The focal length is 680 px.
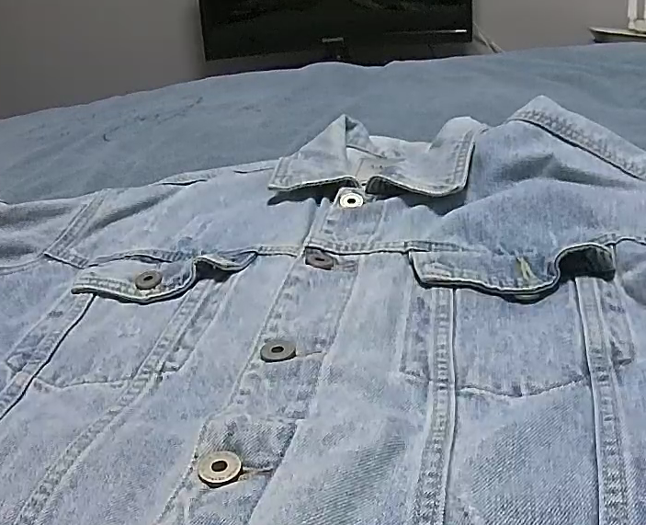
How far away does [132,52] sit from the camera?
2350 millimetres

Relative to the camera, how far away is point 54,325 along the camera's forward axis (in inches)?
14.05

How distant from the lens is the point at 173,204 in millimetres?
486

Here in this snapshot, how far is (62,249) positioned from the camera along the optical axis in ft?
1.464

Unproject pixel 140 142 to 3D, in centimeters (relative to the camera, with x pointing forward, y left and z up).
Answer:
(70.5, 19.5, 13.2)

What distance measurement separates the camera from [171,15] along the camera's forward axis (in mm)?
2269

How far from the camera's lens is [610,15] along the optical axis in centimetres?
191.2

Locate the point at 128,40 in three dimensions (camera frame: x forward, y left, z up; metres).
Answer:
(2.337, 0.716, 0.821)

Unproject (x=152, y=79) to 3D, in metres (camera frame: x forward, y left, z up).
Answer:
(2.365, 0.621, 0.672)

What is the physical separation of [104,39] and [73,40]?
0.459 feet

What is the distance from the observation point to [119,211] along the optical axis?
485mm

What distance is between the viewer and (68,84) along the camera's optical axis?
2.449 metres

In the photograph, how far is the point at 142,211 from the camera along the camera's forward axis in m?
0.486

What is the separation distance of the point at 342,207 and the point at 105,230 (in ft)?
0.547
